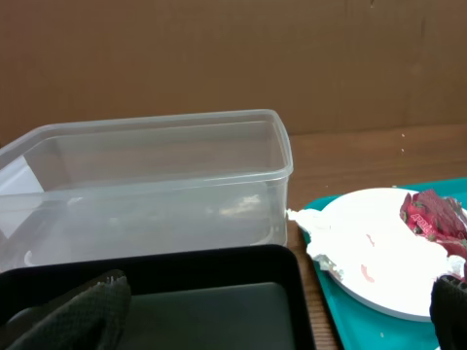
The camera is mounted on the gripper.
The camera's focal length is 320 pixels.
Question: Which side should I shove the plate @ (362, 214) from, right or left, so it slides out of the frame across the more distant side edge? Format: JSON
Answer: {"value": "right"}

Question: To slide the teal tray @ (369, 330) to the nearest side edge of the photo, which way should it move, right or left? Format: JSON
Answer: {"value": "right"}

